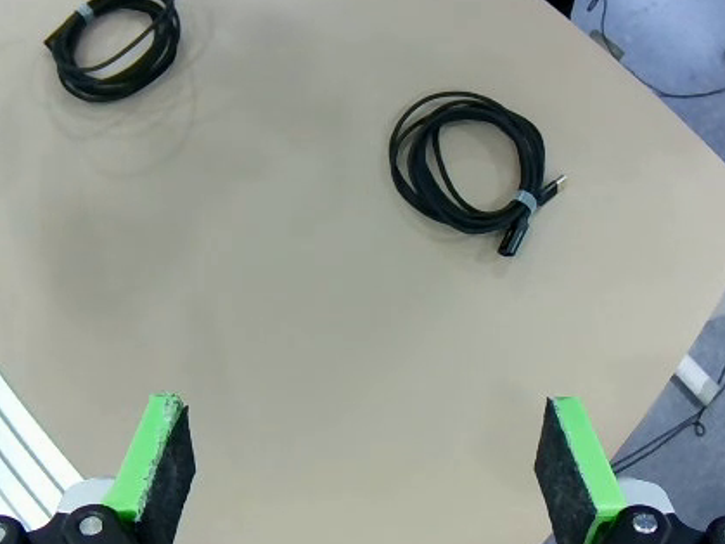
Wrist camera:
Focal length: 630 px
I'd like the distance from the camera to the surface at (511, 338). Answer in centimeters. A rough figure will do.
49 centimeters

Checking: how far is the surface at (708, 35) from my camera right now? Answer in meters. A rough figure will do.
1.67 meters

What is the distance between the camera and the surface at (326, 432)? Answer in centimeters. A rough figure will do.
46 centimeters

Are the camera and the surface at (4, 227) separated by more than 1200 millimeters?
No

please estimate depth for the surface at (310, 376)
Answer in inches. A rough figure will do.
18 inches

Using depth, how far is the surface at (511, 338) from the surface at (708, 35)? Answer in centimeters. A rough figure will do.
172 centimeters

